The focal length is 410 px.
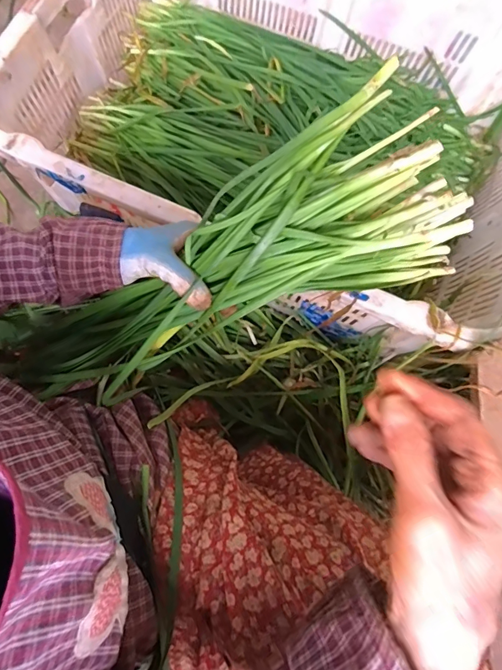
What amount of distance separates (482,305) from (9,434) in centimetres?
51.1

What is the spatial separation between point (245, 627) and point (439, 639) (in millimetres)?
185

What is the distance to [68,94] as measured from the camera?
22.68 inches

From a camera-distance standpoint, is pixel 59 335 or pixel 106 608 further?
pixel 59 335

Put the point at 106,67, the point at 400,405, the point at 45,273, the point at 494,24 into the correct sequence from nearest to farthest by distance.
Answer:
1. the point at 400,405
2. the point at 45,273
3. the point at 494,24
4. the point at 106,67

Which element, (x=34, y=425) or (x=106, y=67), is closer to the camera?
(x=34, y=425)

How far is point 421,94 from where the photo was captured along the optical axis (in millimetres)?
652

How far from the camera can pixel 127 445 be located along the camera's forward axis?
1.237 feet

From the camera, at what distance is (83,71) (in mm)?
583

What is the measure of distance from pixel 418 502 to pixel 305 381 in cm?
38.1

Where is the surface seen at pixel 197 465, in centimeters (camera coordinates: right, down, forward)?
(-5.5, 12.8, 40.6)

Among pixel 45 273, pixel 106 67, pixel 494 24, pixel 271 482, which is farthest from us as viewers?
pixel 106 67

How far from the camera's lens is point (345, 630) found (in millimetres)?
238

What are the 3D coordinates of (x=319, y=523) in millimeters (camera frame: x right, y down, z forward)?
(64, 178, 405)

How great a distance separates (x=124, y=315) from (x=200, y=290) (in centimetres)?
9.7

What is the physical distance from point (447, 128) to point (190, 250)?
537 mm

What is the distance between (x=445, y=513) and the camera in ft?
0.663

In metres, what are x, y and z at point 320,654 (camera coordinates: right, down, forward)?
(0.037, 0.176, 0.239)

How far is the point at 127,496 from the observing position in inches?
14.14

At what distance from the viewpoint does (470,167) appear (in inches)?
25.05

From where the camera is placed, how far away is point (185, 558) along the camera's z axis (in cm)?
35.0

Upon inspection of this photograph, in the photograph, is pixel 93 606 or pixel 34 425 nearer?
pixel 93 606

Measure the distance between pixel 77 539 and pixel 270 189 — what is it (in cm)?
24.7
